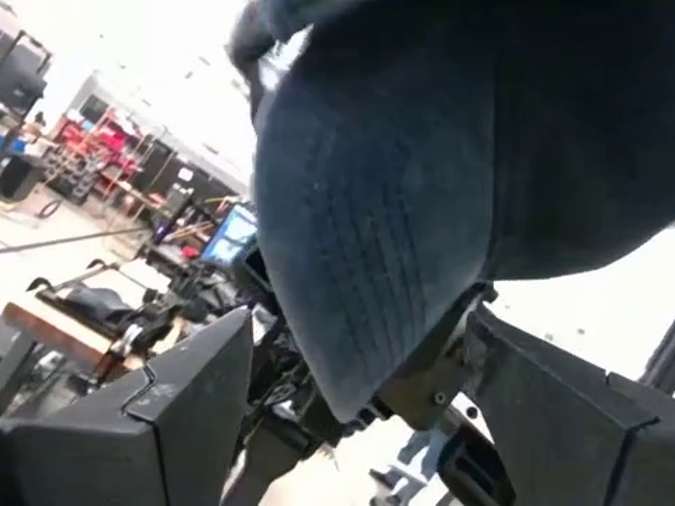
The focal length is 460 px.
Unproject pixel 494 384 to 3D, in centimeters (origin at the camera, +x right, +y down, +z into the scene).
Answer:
(3.1, 2.6, 9.0)

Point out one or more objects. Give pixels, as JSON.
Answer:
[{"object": "hat", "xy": [454, 183]}]

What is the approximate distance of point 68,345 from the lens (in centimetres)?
128.8

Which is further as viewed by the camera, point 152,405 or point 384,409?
point 384,409

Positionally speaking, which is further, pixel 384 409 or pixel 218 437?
pixel 384 409

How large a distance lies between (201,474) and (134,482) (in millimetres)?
24

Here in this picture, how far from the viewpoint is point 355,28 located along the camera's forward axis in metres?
0.11

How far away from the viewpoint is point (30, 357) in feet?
4.42

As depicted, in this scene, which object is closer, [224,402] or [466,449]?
[224,402]

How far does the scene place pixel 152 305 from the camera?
1.43m

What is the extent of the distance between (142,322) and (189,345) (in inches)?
55.76

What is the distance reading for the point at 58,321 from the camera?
1.31 m

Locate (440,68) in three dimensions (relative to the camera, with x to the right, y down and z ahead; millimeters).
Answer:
(25, -44, 110)

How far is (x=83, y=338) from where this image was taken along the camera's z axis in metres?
1.32

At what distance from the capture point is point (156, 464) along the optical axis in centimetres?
5.7

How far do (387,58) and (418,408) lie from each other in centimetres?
17.4

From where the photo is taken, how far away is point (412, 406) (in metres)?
0.23

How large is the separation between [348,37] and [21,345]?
1582 mm
